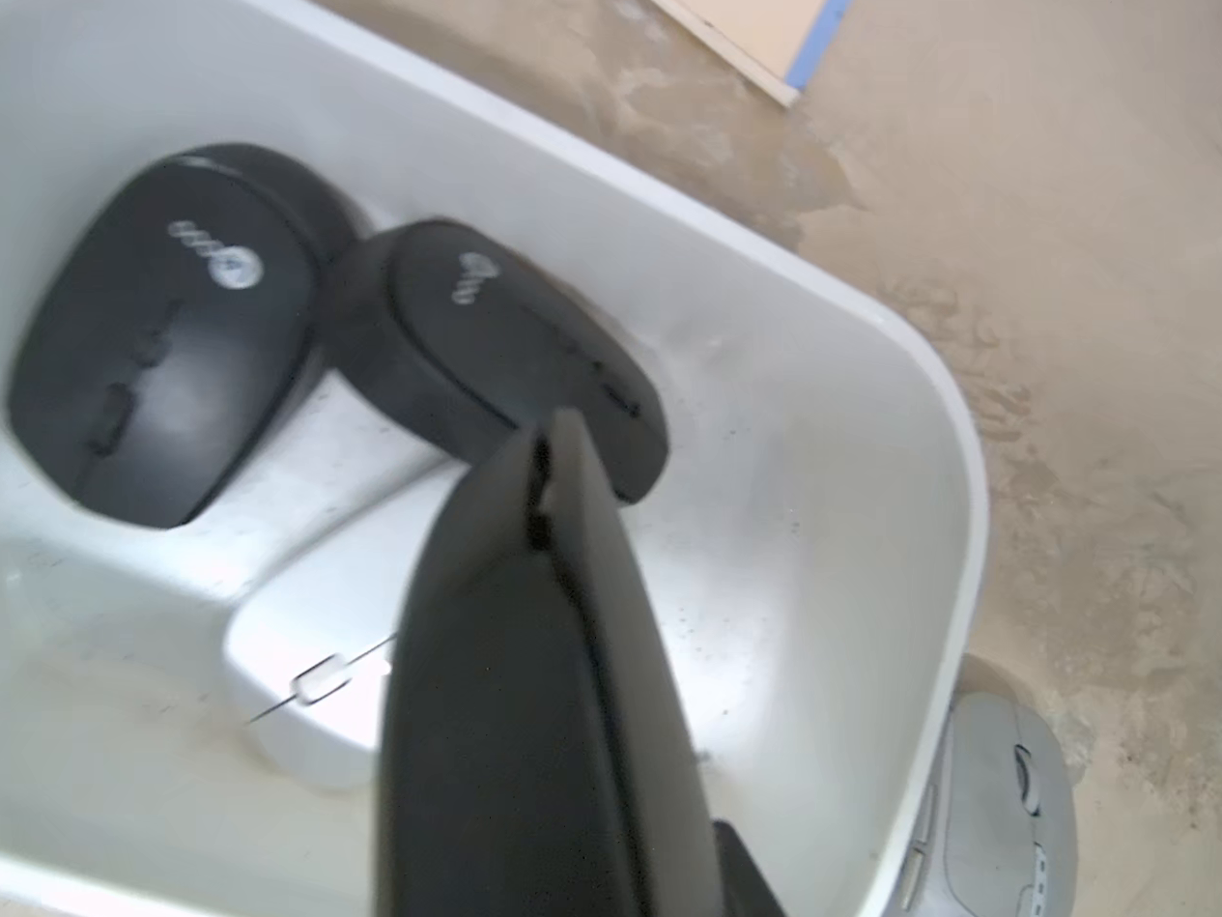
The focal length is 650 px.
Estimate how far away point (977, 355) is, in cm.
24.5
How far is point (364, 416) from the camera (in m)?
0.196
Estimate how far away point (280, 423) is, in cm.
17.9
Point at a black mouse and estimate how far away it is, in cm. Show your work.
Position in the image: (169, 338)
Opposite edges: (55, 481), (306, 168)
Apparent size = √((306 - 55)² + (481 - 168)²) = 401 px
Real size ≈ 9.8 cm
Distance = focal length × real size / apparent size = 650 × 9.8 / 401 = 15.9 cm
